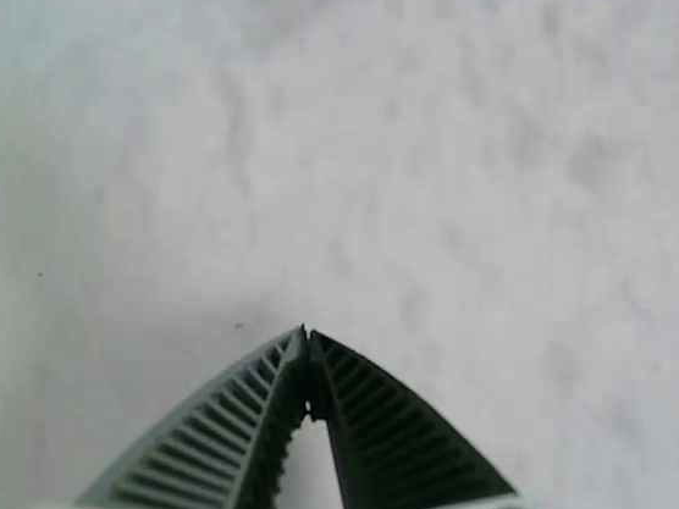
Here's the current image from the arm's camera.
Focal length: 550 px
Give me the range from the camera to the surface at (590, 339). Give it in mm.
Answer: 128 mm
Quick one: depth of the surface at (138, 260), in mm?
Answer: 137 mm
What distance is the surface at (266, 202) from the camera at, in mm?
Answer: 135 mm
how far away is the surface at (227, 300) from the camera in this shot
Give it in mm.
Answer: 135 mm
Could you work out the distance between the surface at (266, 202) and the surface at (138, 260), in mm?
Answer: 35 mm
How far does the surface at (567, 75) lie from the point of view of this shot, in mm?
Answer: 131 mm
